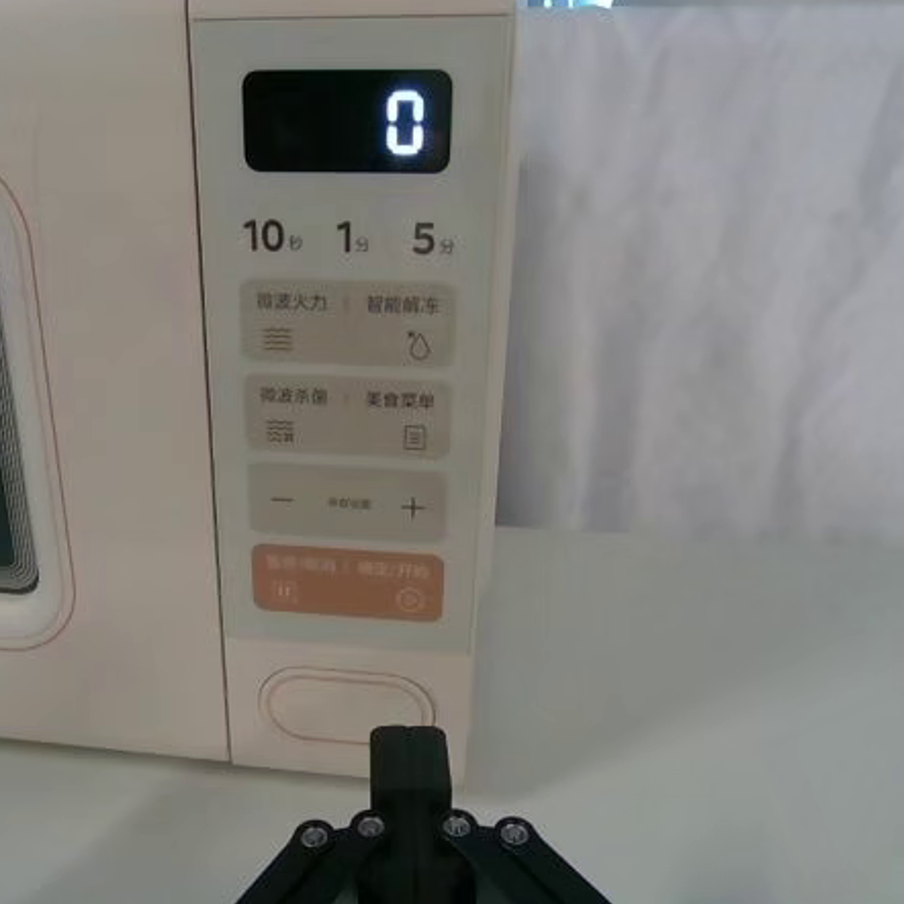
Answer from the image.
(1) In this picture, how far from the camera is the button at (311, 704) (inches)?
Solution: The depth is 10.6 in.
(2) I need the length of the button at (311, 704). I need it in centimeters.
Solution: 5.8 cm end to end.
